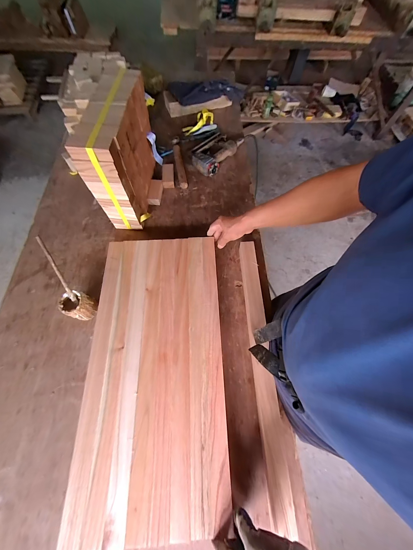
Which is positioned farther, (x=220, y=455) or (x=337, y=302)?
(x=220, y=455)

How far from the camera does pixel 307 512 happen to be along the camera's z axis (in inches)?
17.84

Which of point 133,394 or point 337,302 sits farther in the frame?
point 133,394

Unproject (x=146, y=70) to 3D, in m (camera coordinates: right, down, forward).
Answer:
(-0.322, -1.104, 1.082)

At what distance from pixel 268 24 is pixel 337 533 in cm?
339.4

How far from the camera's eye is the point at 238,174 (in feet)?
2.915

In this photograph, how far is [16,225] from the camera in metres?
1.767

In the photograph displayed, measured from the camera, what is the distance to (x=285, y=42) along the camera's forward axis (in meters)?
1.802

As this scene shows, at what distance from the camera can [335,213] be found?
1.333 feet

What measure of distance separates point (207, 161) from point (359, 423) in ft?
2.907

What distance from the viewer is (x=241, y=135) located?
3.460 feet

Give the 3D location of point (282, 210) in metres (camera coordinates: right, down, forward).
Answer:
(0.175, -0.149, 0.462)

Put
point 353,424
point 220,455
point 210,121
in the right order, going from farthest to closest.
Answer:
point 210,121 > point 220,455 > point 353,424

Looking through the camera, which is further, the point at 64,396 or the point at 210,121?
the point at 210,121

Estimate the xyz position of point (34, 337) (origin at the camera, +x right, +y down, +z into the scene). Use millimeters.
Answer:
(-502, 183, 583)

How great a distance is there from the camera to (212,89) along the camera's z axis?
1.049m

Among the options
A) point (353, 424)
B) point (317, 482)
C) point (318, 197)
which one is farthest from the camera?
point (317, 482)

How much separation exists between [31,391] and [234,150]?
1.111m

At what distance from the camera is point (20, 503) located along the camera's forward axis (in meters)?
0.452

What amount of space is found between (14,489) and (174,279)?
1.997 feet

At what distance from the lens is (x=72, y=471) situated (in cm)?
43.3

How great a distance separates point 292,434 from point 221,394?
0.207m

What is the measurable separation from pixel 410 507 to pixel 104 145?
27.39 inches
